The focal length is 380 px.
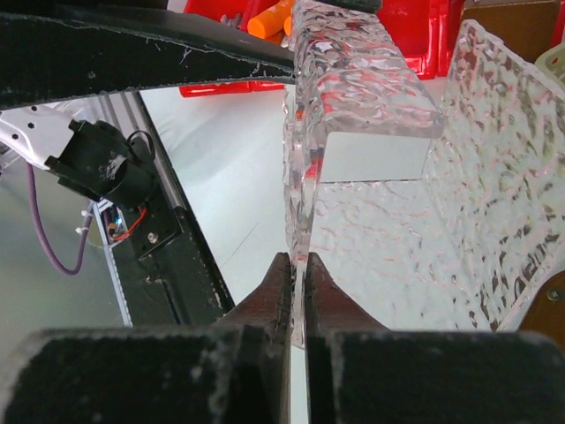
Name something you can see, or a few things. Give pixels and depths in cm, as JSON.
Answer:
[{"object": "orange toothpaste tube", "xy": [271, 18], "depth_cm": 47.4}]

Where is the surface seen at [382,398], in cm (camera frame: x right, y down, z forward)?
(0.8, 1.5, 3.1)

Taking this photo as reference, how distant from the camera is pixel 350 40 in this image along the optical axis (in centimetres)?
11.2

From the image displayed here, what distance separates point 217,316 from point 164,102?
0.370m

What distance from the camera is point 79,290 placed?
54.8cm

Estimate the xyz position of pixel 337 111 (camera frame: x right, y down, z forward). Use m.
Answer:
(0.012, -0.021, 0.081)

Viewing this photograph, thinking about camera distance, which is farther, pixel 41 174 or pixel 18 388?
pixel 41 174

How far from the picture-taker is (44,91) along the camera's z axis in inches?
3.65

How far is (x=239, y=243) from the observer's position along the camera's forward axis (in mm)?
480

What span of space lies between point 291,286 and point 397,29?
0.496m

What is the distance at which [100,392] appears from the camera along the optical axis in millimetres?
32

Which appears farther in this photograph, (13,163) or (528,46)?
(13,163)

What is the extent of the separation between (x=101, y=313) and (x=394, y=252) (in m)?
0.463

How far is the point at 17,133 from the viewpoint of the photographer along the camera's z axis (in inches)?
15.47

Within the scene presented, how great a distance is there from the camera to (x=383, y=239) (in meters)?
0.188

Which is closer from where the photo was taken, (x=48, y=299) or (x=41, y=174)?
(x=48, y=299)

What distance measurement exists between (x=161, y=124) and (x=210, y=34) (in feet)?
1.755

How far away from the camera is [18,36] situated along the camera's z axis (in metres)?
0.083
